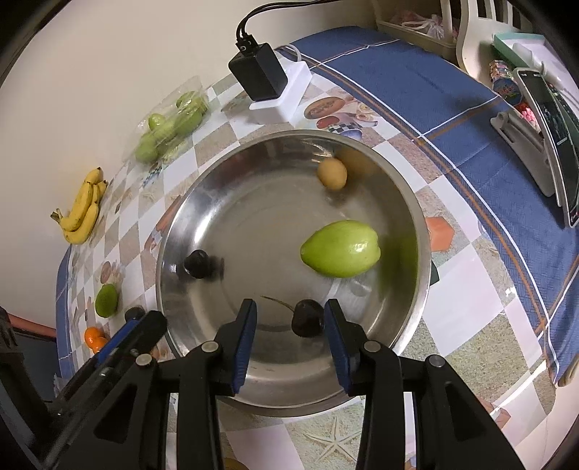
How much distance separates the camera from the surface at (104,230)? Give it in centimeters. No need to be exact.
34 centimetres
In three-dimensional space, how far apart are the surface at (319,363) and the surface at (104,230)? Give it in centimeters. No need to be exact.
47 centimetres
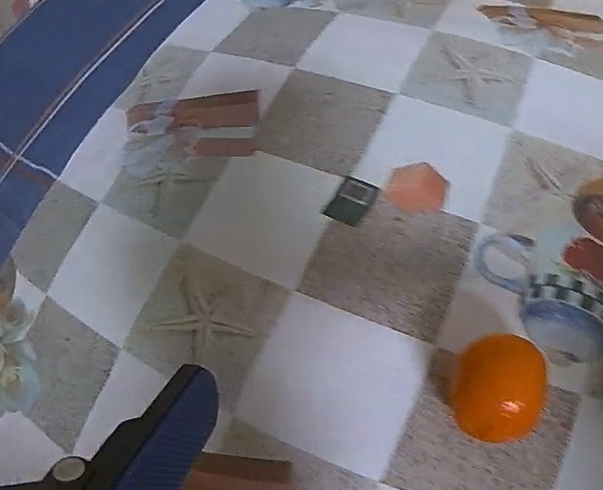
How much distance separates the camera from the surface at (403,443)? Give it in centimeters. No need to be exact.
17 centimetres
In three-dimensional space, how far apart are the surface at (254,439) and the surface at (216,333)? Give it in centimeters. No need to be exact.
5 centimetres
